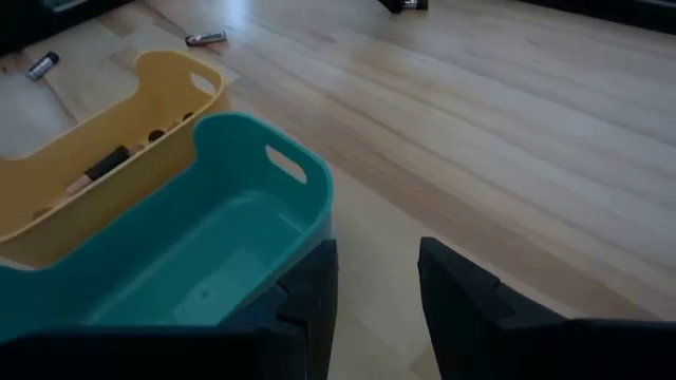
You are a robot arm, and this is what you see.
Which is the more distant of the spot at pixel (x=121, y=235) and the spot at pixel (x=37, y=153)?
Answer: spot at pixel (x=37, y=153)
How far is the spot at pixel (x=324, y=247) from where the picture was taken (centimetres)? No need to be exact.
Answer: 10
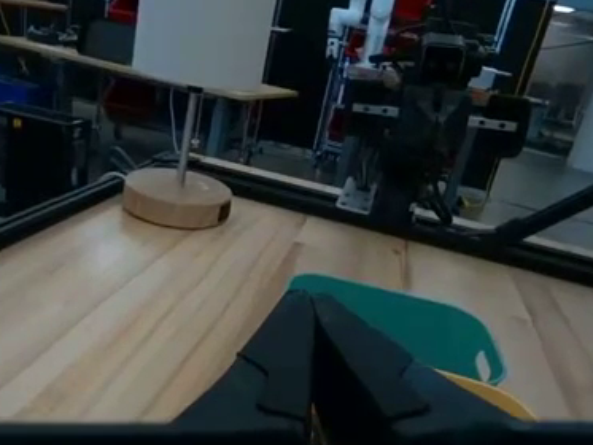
Which is the more distant of the spot at pixel (x=19, y=10) and the spot at pixel (x=263, y=215)?
Answer: spot at pixel (x=19, y=10)
How far is the spot at pixel (x=399, y=339) from where the picture was taken (centimetres)? No need to be exact.
Answer: 43
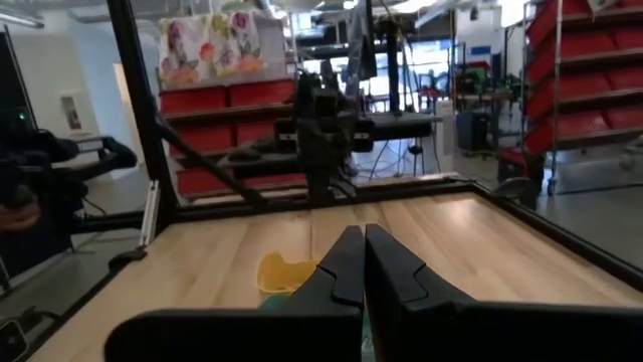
Which is the more distant of the spot at pixel (x=596, y=291) and the spot at pixel (x=96, y=209)?
Answer: spot at pixel (x=96, y=209)
How far is the spot at pixel (x=460, y=152) from where the picture was taken (centimetres)? No need to be exact.
Answer: 449
